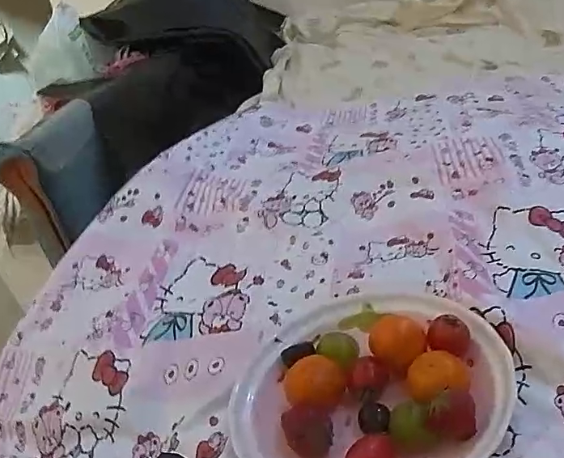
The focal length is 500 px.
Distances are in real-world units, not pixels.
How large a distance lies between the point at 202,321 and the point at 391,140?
1.290 ft

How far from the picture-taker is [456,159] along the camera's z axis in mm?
581

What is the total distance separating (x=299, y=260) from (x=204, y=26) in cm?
94.3

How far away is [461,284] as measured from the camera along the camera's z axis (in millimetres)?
374

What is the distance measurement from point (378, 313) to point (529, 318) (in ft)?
0.40

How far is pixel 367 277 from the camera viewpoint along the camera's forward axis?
0.43 meters

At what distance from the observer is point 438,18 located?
4.350 feet

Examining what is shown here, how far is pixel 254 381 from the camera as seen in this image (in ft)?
1.20

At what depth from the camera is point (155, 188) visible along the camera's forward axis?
64.1 centimetres

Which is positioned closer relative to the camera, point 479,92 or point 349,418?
point 349,418

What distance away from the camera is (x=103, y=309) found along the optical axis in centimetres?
48.5

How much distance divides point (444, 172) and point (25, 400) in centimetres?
51.6

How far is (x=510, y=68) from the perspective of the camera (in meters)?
0.91

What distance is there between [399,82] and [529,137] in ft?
1.56

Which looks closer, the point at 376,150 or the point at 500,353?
the point at 500,353

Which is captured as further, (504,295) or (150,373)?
(150,373)

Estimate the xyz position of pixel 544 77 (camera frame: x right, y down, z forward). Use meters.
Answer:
(0.471, -0.306, 0.818)

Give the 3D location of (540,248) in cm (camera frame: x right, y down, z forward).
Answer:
(22.4, 1.2, 39.4)

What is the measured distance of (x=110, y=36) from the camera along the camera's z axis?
3.983 feet

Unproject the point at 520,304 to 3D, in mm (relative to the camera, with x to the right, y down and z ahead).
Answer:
(178, 54, 341)

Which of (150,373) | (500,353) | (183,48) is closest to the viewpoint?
(500,353)

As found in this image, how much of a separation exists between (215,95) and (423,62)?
0.51m

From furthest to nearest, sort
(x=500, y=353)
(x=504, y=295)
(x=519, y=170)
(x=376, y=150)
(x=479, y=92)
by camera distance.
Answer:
(x=479, y=92)
(x=376, y=150)
(x=519, y=170)
(x=504, y=295)
(x=500, y=353)
